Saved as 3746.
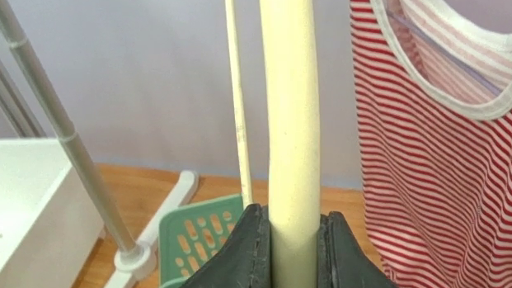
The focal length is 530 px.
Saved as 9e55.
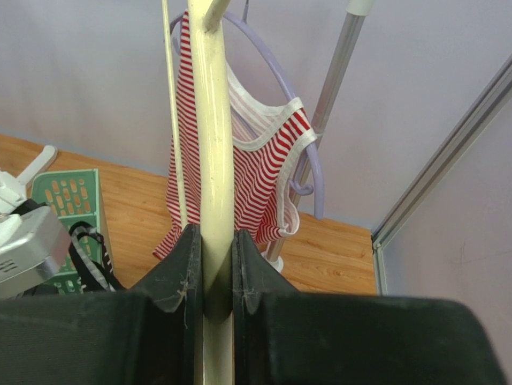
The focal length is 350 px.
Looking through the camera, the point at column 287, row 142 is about 0.375 m away.
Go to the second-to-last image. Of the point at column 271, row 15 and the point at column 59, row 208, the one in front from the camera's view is the point at column 271, row 15.
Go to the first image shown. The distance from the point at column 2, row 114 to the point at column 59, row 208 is 0.370 m.
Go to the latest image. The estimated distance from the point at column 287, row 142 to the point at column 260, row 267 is 0.291 m.
